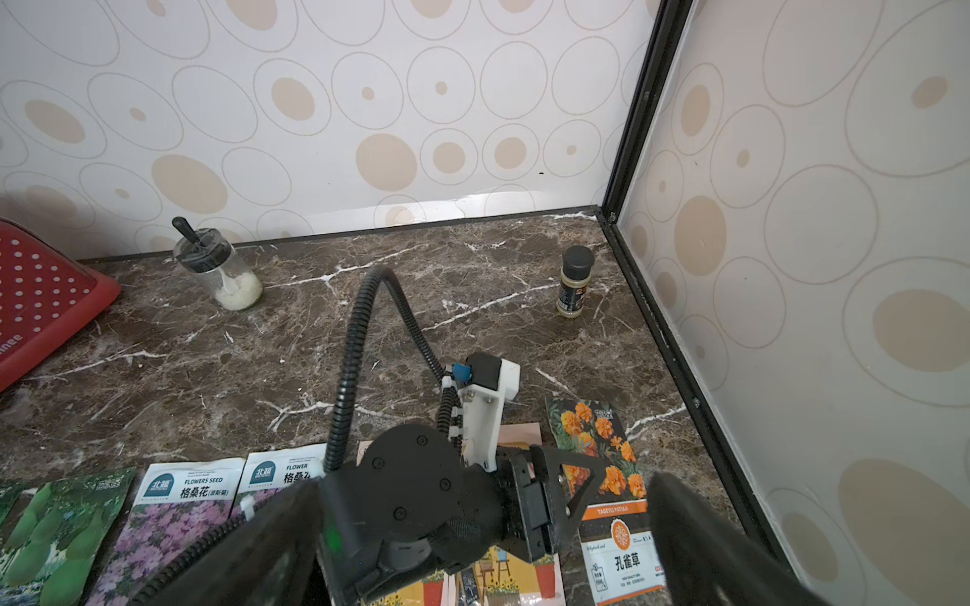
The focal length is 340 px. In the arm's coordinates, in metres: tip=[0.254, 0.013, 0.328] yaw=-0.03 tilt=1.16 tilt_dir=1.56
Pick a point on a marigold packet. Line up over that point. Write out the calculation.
Marigold packet: at (592, 436)
Where the gripper would land: (497, 573)
Gap right in the picture: about 0.119 m
Gap up in the picture: about 0.127 m
Picture right, in the arm's axes = (cos(yaw), sin(yaw)) = (cos(-0.03), sin(-0.03)) = (1.000, -0.030)
Picture up, in the arm's axes = (-sin(yaw), cos(yaw)) = (0.030, 1.000)
Move = gap right * picture right + gap up * picture up = 0.119 * (1.000, -0.030) + 0.127 * (0.030, 1.000) = (0.123, 0.123) m
Goal = tip + move = (0.254, 0.013) + (0.123, 0.123) = (0.377, 0.136) m
Length of the move = sqrt(0.123^2 + 0.123^2) = 0.174 m
Lined up already (within 0.02 m)? 0.174 >= 0.02, so no
